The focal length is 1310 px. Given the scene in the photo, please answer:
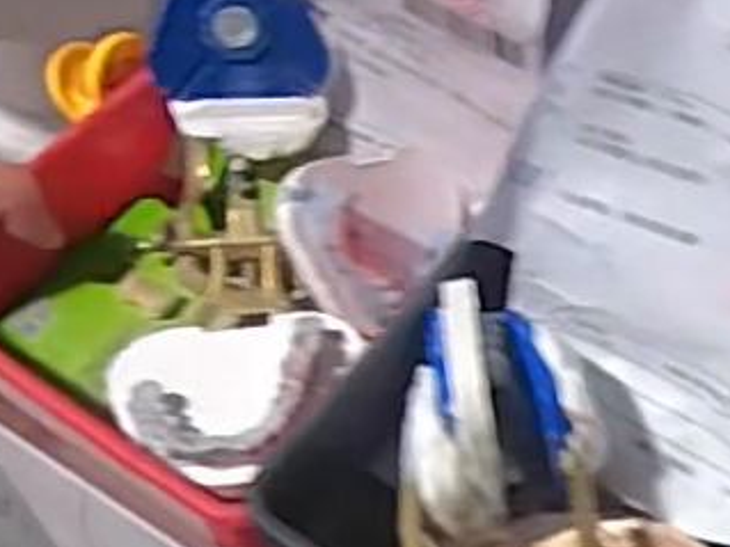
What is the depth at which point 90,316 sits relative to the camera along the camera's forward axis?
18.75 inches

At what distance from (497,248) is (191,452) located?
11.3 cm

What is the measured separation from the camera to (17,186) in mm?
445

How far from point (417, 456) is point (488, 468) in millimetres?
20

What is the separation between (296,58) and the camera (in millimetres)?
496

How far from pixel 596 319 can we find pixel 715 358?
40mm

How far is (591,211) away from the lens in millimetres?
393

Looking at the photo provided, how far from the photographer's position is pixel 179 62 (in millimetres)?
493

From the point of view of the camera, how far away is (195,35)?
487 mm

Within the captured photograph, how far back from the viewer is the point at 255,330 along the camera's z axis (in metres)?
0.450

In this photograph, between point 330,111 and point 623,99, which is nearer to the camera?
point 623,99

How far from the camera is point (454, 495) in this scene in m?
0.363

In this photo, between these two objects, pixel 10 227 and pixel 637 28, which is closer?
pixel 637 28

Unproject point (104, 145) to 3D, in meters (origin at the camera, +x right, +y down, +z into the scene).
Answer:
(-0.094, -0.046, 0.487)

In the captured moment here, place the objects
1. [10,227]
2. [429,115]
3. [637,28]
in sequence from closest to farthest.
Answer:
[637,28] → [10,227] → [429,115]

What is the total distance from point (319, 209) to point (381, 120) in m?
0.069

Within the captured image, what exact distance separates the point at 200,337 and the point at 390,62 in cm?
12.4

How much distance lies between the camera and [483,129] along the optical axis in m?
0.479

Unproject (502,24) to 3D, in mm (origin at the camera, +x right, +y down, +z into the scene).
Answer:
(45, -81, 425)

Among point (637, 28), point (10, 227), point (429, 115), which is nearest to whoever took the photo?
point (637, 28)

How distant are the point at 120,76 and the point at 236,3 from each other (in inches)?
2.12

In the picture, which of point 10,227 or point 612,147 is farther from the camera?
point 10,227

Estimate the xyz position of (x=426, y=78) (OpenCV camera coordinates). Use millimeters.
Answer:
(23, -71, 479)
